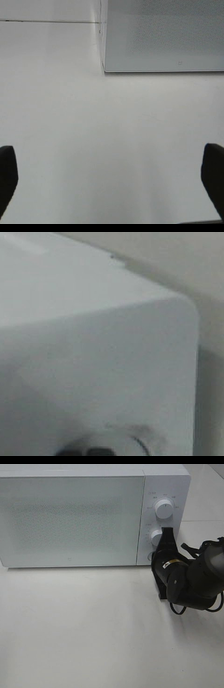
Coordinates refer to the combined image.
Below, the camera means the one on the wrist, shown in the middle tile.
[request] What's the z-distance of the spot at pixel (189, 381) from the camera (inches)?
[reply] 5.0 in
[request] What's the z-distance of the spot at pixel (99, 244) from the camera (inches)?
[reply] 7.8 in
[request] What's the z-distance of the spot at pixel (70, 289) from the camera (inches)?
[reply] 5.1 in
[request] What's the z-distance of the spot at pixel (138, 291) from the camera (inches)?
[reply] 5.0 in
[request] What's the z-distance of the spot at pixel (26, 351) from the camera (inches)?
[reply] 4.1 in
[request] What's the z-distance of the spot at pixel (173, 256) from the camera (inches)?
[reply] 6.3 in
